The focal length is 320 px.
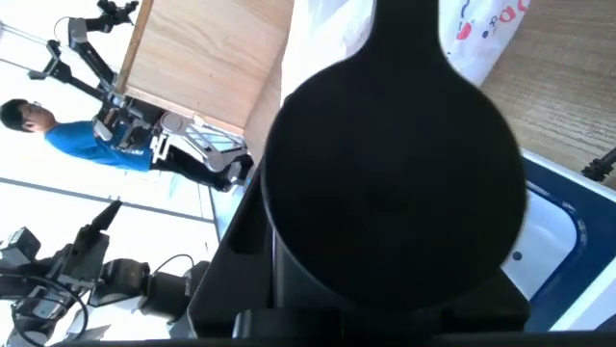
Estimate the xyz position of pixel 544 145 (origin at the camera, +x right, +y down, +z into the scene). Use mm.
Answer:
(153, -17, 202)

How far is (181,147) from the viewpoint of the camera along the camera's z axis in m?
2.27

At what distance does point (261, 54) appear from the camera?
65.5 cm

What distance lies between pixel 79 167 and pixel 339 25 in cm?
254.9

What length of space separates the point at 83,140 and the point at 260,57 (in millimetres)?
1809

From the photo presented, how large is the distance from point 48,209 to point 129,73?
191.7 centimetres

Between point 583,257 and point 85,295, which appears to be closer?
point 583,257

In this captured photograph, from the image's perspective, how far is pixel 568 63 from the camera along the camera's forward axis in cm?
20.6

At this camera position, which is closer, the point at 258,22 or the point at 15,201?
the point at 258,22

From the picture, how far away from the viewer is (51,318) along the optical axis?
0.49 metres

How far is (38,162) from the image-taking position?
213.1 cm

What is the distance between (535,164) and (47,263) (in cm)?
61.3

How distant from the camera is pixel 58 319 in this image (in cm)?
49.9

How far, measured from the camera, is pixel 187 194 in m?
2.58

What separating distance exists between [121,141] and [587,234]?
178.5cm

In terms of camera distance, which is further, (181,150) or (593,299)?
(181,150)

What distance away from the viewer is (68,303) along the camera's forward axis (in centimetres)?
48.6

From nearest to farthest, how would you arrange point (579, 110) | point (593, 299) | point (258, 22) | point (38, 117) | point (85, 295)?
1. point (593, 299)
2. point (579, 110)
3. point (85, 295)
4. point (258, 22)
5. point (38, 117)

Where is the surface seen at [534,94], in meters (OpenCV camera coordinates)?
(0.158, -0.054, 0.218)

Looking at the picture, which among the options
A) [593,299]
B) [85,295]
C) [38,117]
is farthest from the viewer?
[38,117]

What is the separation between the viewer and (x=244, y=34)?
2.053 ft

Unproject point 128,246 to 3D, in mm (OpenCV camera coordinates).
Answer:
(-1172, 486, 2040)

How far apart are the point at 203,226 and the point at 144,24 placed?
205.4cm
